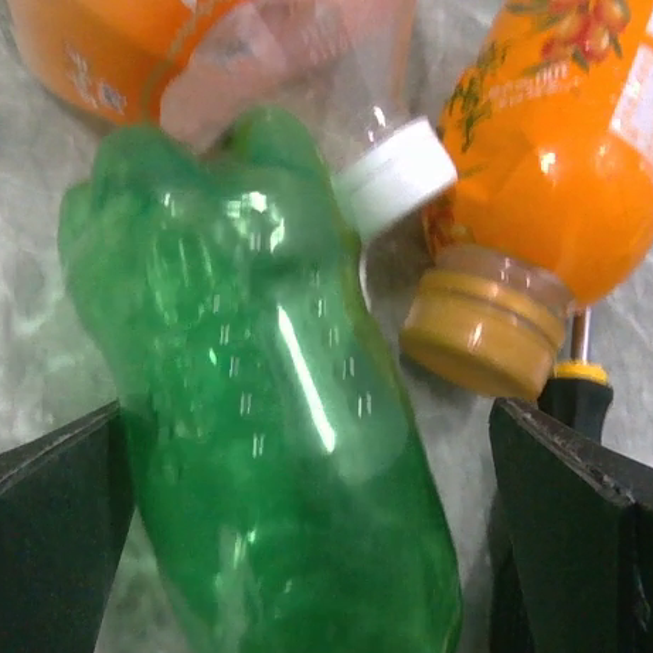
Pulling a string tight with the screwdriver at column 575, row 397 as the anchor and the bottle at column 292, row 510 as the far end, which way does it stretch in the image, left or right? left
Moving from the screwdriver at column 575, row 397 to the bottle at column 292, row 510, does the horizontal pixel coordinate increase? no
Suppose the bottle at column 292, row 510 and the screwdriver at column 575, row 397 traded spots. Would the bottle at column 292, row 510 then be farther from the camera than the screwdriver at column 575, row 397? yes
If the camera moved only as far as the bottle at column 292, row 510 is away, would it still fall short of the screwdriver at column 575, row 397? yes
